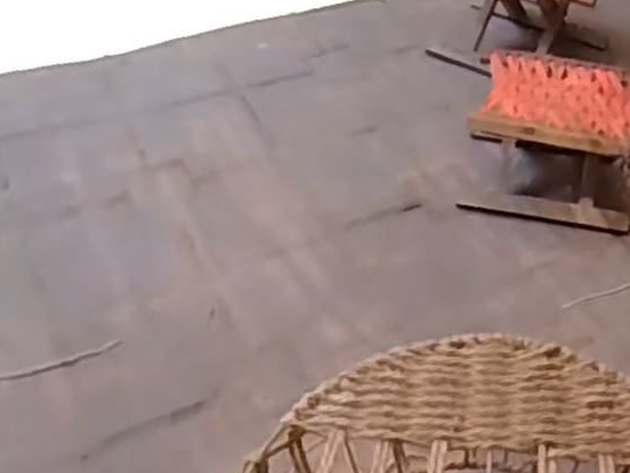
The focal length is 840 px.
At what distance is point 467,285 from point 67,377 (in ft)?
1.791

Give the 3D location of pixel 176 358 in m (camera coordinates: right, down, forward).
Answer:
(-0.173, 0.155, 1.153)

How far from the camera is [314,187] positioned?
4.684ft

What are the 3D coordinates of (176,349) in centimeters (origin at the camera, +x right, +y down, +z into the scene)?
(-17.4, 14.4, 116.3)

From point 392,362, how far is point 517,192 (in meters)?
0.945

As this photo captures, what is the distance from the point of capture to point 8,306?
1219mm

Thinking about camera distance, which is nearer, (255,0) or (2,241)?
(2,241)

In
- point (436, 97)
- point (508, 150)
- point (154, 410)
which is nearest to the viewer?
point (154, 410)

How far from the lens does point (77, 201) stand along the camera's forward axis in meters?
1.386

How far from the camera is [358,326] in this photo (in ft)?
3.881

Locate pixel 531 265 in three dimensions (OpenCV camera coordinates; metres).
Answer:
(0.337, 0.047, 1.287)

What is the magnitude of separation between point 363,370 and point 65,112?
127.1 centimetres

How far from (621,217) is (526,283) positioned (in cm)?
23.0

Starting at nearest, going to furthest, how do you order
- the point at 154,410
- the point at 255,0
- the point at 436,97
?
the point at 154,410
the point at 436,97
the point at 255,0

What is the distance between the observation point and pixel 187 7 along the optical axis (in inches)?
75.67

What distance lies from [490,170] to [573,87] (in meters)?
0.208

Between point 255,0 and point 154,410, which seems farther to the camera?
point 255,0

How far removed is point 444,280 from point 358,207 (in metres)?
0.214

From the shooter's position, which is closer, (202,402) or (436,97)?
(202,402)

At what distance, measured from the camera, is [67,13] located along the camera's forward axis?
1.897 meters

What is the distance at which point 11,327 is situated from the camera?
1.191 meters

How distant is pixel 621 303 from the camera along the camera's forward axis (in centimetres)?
121.9

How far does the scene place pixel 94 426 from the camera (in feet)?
3.560
